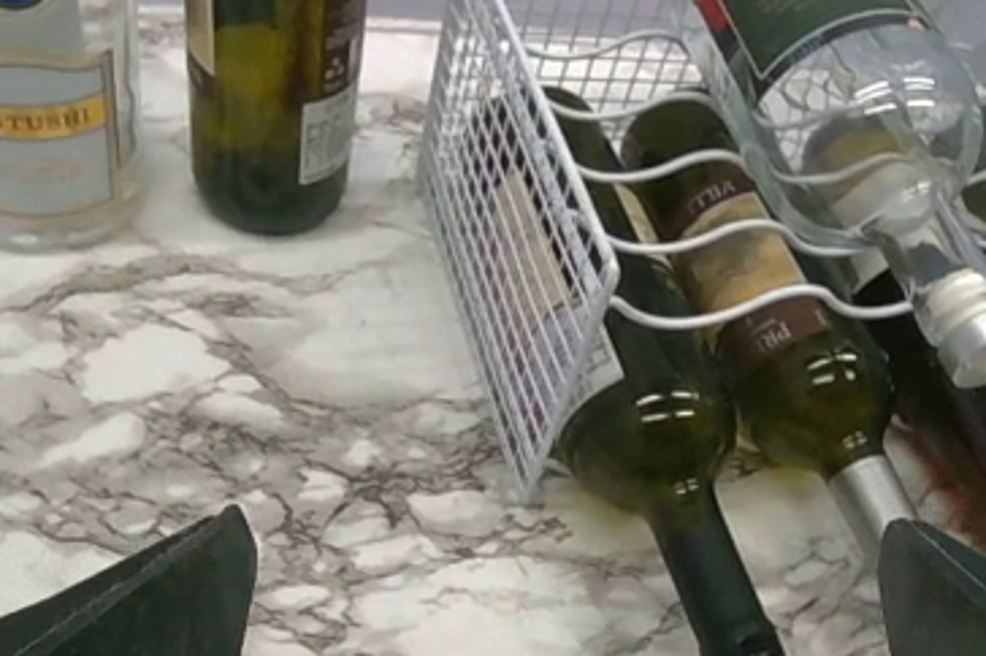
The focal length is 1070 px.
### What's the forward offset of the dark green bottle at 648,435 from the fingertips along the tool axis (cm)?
Roughly 17.7 cm.

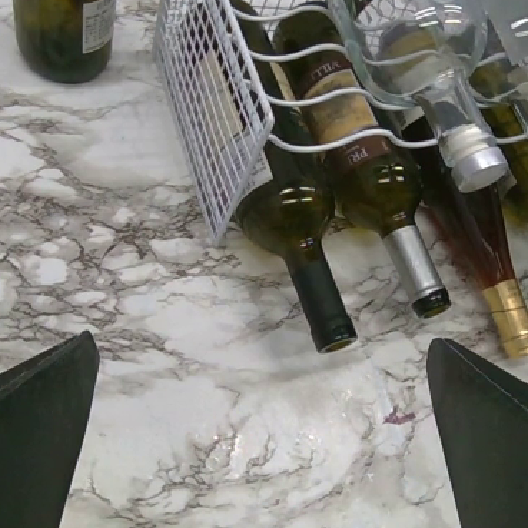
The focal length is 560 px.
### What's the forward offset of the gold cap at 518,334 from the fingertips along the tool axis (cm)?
Roughly 17.8 cm.

